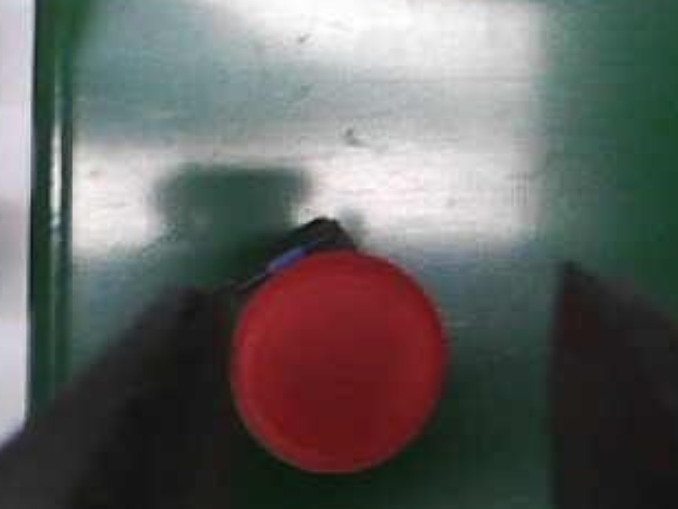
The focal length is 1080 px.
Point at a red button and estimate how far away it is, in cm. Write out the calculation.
Pixel: (336, 341)
Opposite edges: (339, 253), (339, 472)
Size in pixels = 472 − 253 = 219 px
True size ≈ 4.0 cm
Distance from the camera = focal length × true size / size in pixels = 1080 × 4.0 / 219 = 19.7 cm
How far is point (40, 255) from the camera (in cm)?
26.0
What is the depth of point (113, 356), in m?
0.100
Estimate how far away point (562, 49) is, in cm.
27.4
